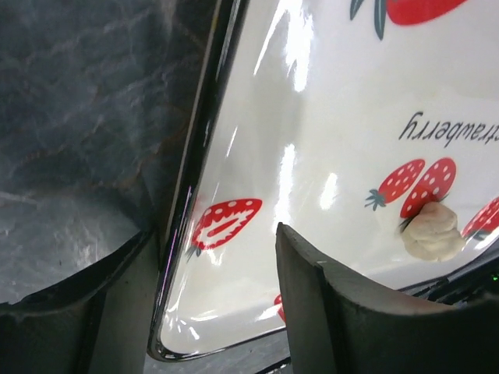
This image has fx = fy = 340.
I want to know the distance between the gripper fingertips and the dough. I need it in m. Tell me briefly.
Distance from the fingertips to the dough: 0.190 m.
